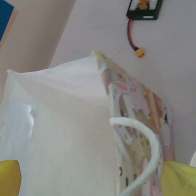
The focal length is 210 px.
Would the gripper have to move left or right to meet the orange plug at x=138, y=52?
Options: left | right
right
Would a 830 mm advance of the TCP along its approach vector fall short of the orange plug at x=138, y=52?
Options: No | Yes
No
